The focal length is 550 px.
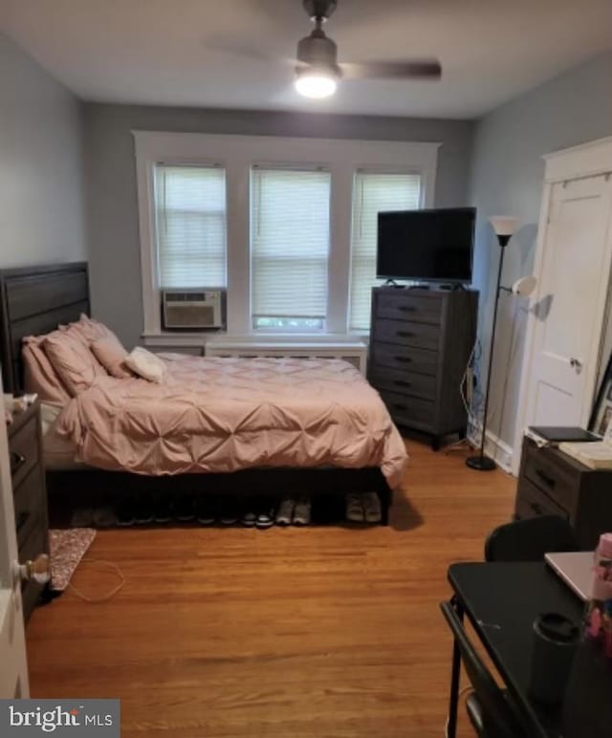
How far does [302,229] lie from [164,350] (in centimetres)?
164

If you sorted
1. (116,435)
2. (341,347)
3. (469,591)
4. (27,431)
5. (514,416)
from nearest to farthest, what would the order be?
(469,591) → (27,431) → (116,435) → (514,416) → (341,347)

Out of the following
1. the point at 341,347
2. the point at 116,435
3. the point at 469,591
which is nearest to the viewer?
the point at 469,591

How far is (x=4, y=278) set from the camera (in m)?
2.82

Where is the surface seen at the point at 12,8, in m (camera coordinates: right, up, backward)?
(-1.40, 1.73, -2.61)

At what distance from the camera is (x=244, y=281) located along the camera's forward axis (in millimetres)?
4871

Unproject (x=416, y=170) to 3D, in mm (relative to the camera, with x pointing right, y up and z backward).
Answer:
(980, 1761, -4844)

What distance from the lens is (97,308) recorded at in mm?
4766

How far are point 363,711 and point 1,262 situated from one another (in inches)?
109

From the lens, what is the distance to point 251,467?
310 centimetres

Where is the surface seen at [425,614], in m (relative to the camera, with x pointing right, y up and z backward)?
(0.53, -1.09, -2.42)

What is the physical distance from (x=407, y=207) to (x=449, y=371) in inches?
63.5

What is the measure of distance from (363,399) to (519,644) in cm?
213

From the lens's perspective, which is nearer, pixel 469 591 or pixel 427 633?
pixel 469 591

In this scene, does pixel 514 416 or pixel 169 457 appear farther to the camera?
pixel 514 416

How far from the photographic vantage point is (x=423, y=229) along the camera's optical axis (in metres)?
4.40

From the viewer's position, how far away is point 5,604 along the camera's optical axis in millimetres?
1053

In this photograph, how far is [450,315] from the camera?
4.21 metres

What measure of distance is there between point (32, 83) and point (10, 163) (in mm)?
701

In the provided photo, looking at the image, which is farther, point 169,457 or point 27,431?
point 169,457

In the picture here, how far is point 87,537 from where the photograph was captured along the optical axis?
9.68 feet

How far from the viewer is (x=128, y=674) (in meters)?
2.05

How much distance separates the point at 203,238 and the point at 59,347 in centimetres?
207
